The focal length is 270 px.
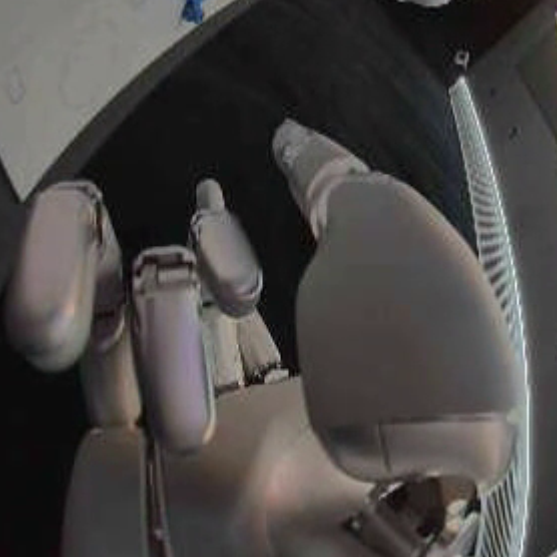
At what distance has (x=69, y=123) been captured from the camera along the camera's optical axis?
0.17 m

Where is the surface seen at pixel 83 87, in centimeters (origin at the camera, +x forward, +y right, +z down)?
(15.9, -15.8, -11.4)

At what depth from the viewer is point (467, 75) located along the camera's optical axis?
2174 millimetres

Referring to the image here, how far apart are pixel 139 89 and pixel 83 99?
0.12 m

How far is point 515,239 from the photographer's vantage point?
4.275ft

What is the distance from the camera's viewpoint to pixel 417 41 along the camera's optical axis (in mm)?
2070

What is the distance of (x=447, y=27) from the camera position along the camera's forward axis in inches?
75.81

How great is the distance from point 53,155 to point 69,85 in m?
0.06

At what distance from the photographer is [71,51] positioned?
123 mm

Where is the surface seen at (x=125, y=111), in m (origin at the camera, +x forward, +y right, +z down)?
(0.261, -0.182, -0.149)

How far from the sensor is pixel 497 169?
62.97 inches

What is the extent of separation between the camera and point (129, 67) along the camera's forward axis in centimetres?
20.6

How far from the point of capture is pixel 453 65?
2.10 m

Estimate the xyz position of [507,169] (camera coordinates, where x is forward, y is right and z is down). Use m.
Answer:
(1.505, 1.718, -0.587)
